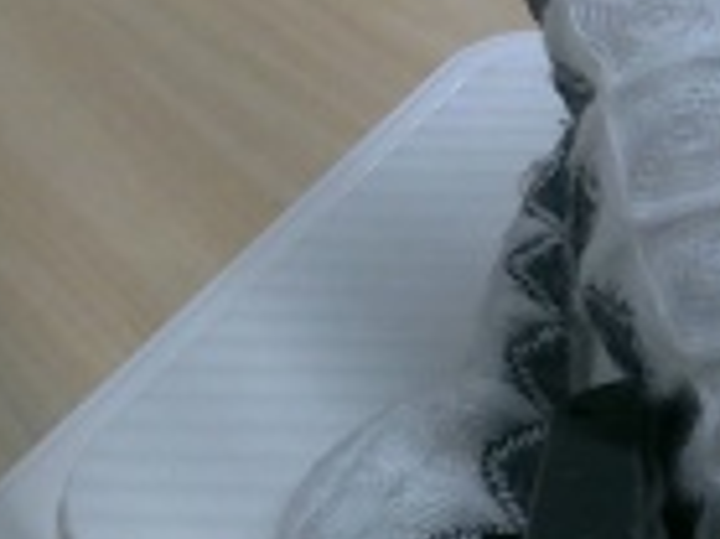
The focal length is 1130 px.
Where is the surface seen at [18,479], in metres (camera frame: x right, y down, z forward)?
(-0.039, 0.025, 0.143)

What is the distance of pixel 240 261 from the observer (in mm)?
159

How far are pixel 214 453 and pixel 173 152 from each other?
0.066 meters

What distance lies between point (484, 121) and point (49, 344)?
68 millimetres

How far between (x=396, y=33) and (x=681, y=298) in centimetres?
13.2

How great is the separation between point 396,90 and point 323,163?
18 millimetres

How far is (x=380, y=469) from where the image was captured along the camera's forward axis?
97 millimetres

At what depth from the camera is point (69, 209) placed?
18.4cm

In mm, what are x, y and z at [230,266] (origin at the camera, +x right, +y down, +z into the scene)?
(-16, 0, 158)

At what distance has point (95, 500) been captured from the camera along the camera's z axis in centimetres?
13.4

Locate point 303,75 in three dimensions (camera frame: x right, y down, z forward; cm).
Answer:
(-0.8, -3.1, 19.4)

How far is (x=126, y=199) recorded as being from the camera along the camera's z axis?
18.3 cm

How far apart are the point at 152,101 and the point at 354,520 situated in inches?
4.55

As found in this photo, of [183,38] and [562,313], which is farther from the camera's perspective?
[183,38]

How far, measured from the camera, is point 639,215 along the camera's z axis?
0.238 ft

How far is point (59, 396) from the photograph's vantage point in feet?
0.528

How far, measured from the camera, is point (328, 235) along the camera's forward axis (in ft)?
0.525

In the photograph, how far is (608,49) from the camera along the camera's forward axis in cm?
7.6

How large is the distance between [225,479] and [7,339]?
0.051m
